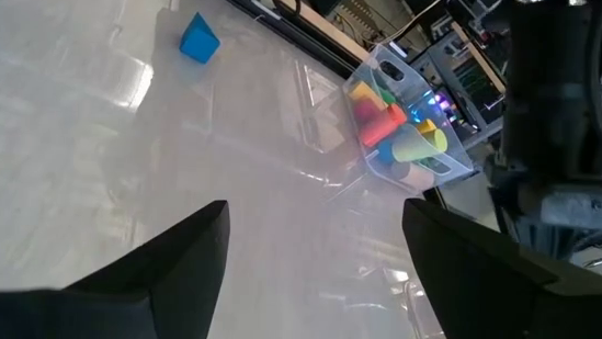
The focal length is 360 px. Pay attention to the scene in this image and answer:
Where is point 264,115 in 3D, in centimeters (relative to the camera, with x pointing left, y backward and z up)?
(3.9, -37.4, 5.7)

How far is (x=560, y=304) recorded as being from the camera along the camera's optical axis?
0.06 m

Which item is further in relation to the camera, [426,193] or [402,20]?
[402,20]

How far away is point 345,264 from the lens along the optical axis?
0.33 metres

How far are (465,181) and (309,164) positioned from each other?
364.8cm

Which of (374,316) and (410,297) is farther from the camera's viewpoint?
(410,297)

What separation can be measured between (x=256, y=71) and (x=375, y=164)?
0.19 metres

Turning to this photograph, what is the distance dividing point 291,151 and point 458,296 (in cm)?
29.8

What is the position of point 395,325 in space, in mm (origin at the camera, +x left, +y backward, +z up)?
(-86, -335, -143)

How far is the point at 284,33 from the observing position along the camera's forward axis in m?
0.51

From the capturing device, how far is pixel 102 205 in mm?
206

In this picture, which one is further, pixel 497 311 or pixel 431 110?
pixel 431 110

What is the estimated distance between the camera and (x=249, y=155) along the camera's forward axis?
32.3 cm

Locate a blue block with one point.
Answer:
(199, 42)

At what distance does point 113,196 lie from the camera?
21.3cm

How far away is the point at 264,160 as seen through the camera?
33.4 cm

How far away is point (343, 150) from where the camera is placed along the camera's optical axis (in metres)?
0.45

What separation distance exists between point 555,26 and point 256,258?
26.1 centimetres
